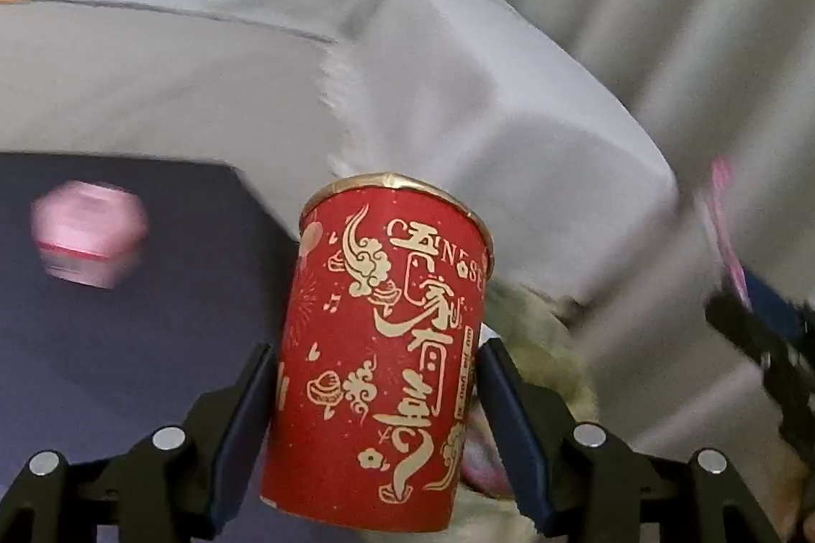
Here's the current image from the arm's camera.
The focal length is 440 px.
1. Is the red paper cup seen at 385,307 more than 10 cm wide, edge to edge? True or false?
false
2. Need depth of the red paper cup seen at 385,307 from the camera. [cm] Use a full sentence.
From where the picture was taken, the red paper cup seen at 385,307 is about 9.8 cm away.
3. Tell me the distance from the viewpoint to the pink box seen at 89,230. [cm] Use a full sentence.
From the viewpoint of this photo, the pink box seen at 89,230 is 22.8 cm away.
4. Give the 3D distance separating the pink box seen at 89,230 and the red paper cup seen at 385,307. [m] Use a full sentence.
Between the pink box seen at 89,230 and the red paper cup seen at 385,307, the distance is 0.219 m.
